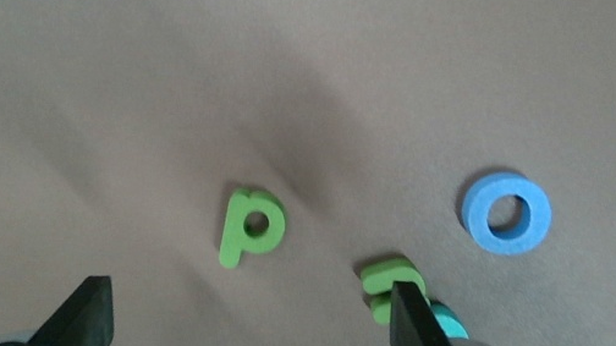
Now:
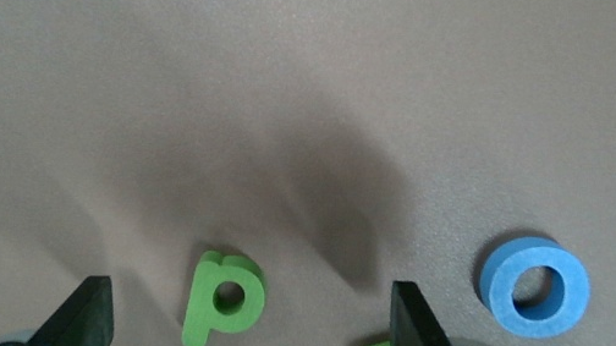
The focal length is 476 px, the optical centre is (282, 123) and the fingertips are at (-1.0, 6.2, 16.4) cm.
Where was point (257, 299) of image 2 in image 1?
[279, 225]
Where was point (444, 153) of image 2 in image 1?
[429, 105]
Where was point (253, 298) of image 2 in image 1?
[276, 225]
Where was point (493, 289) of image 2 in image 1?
[471, 214]
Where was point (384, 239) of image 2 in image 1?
[381, 177]
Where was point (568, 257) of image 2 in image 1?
[533, 187]
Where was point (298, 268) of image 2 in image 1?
[312, 201]
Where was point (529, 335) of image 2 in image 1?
[503, 253]
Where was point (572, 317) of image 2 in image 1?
[537, 236]
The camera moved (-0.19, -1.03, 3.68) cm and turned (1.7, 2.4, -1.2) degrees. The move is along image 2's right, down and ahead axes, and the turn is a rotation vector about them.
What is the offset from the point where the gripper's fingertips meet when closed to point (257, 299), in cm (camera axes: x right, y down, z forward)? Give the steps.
In image 1: (279, 225)
Lens distortion: small
With the camera's turn undone = (279, 225) rotated by (-1.7, -2.4, 1.2) degrees = (257, 240)
Shift in y = 240 − 299 = -59 px
Pixels from centre = 240 − 123 = 117 px
Depth = (focal length × move down − pixels from centre × move ahead) / shift = (476 × (-1.03) − 117 × 3.68) / (-59) = (-490.28 − 430.56) / (-59) = -920.84 / (-59) = 15.6 cm
Right of the camera = (x − centre x) × depth / focal length = (257 − 282) × 15.6 / 476 = -0.8 cm
Down from the camera = (y − centre y) × depth / focal length = (299 − 123) × 15.6 / 476 = 5.8 cm
From the fingertips = (right, down, depth) − fingertips = (-0.8, 5.8, 15.6) − (-1.0, 6.2, 16.4) = (0.2, -0.4, -0.8) cm
Between the fingers? yes
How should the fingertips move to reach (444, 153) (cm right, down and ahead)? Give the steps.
In image 1: (429, 105)
Lens distortion: small
With the camera's turn undone = (429, 105) rotated by (-1.7, -2.4, 1.2) degrees = (408, 122)
Shift in x = 408 − 444 = -36 px
Pixels from centre = 408 − 282 = 126 px
Depth = (focal length × move right − pixels from centre × move ahead) / shift = (476 × (-0.19) − 126 × 3.68) / (-36) = (-90.44 − 463.68) / (-36) = -554.12 / (-36) = 15.4 cm
Right of the camera = (x − centre x) × depth / focal length = (444 − 282) × 15.4 / 476 = 5.2 cm
Down from the camera = (y − centre y) × depth / focal length = (153 − 123) × 15.4 / 476 = 1.0 cm
From the fingertips = (right, down, depth) − fingertips = (5.2, 1.0, 15.4) − (-1.0, 6.2, 16.4) = (6.2, -5.2, -1.0) cm
Between the fingers? no
